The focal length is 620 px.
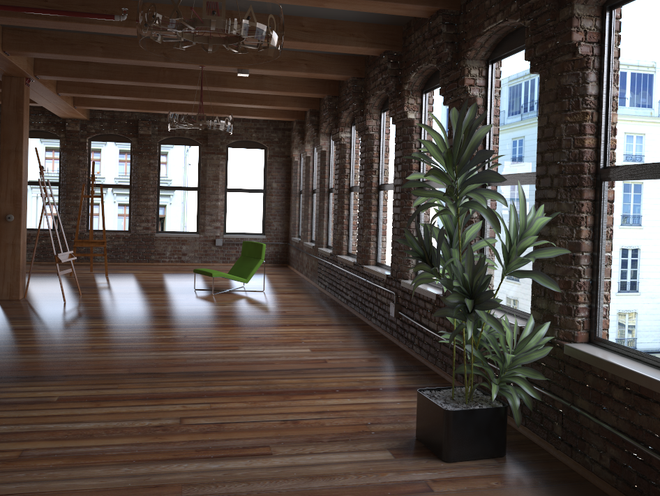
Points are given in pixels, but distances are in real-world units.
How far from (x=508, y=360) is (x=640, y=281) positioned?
86 centimetres

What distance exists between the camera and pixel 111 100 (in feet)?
37.4

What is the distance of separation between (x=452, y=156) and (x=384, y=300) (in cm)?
389

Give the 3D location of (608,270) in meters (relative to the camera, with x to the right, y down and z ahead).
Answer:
(1.61, 0.13, 3.61)

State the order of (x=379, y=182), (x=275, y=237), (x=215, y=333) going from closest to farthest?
(x=215, y=333) → (x=379, y=182) → (x=275, y=237)

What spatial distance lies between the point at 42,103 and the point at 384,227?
22.7ft

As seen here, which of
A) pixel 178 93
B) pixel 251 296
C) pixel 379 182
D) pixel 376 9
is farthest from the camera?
pixel 178 93

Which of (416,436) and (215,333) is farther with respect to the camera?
(215,333)

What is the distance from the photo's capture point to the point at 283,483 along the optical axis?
3.33m

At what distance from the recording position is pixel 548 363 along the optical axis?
391cm

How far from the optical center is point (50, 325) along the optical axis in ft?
23.0

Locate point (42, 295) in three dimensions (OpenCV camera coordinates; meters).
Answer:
(-4.22, 0.69, 9.09)

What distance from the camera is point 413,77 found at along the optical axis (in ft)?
20.5

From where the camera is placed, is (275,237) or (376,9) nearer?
(376,9)

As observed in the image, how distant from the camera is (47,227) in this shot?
1325 centimetres

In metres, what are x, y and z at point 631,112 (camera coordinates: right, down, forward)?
(1.69, -0.76, 3.43)

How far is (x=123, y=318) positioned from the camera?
7.53 metres

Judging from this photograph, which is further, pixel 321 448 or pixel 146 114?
pixel 146 114

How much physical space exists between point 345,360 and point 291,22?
3.42 m

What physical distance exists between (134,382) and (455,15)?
399 centimetres

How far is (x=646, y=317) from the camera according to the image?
3311 mm

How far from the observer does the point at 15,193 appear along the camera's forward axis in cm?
848

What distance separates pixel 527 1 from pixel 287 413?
10.4ft
